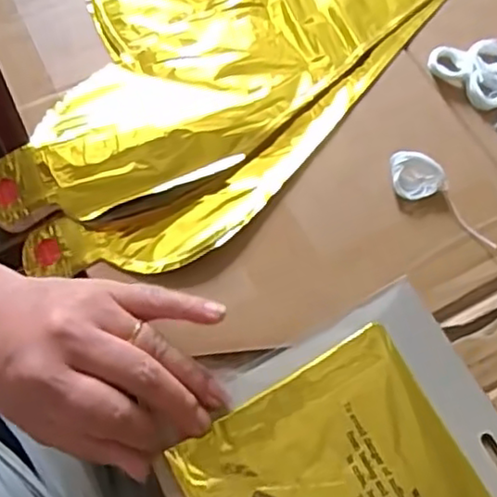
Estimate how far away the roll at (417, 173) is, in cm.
39.6
